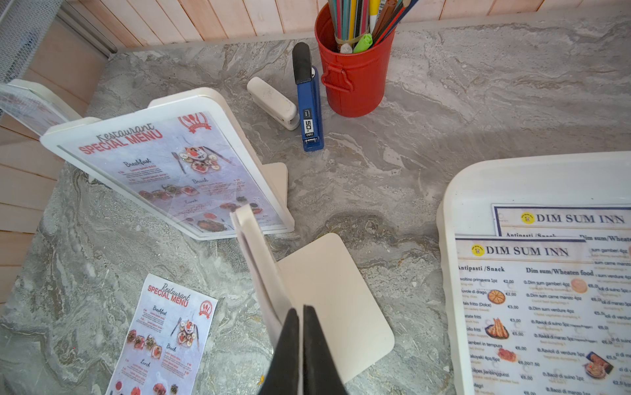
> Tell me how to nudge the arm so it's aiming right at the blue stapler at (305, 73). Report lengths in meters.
About 0.001 m right and 0.092 m up.
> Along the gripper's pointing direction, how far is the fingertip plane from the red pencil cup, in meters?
Looks like 0.247 m.
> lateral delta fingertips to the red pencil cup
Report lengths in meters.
Should be 0.061 m right.
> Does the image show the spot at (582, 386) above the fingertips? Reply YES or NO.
NO.
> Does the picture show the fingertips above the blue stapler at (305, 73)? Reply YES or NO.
NO.
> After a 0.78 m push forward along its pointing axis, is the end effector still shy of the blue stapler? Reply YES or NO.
NO
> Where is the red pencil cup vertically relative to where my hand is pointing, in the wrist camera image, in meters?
It's 0.090 m up.
